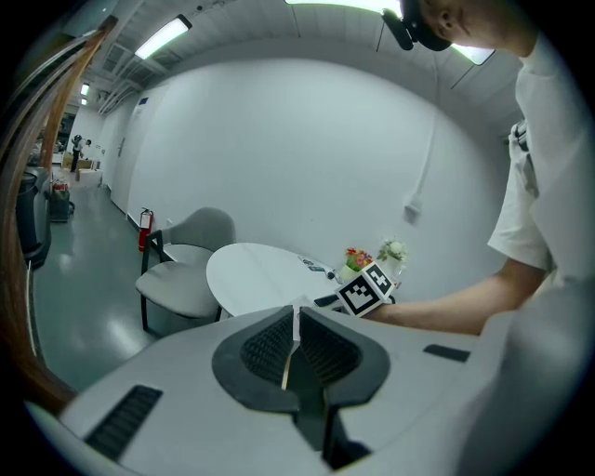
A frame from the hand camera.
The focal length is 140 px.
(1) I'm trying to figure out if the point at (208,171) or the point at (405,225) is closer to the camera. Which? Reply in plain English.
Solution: The point at (405,225) is closest.
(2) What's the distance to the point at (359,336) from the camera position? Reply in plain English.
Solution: Its depth is about 6 cm.
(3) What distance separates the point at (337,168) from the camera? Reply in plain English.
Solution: Depth: 76 cm.
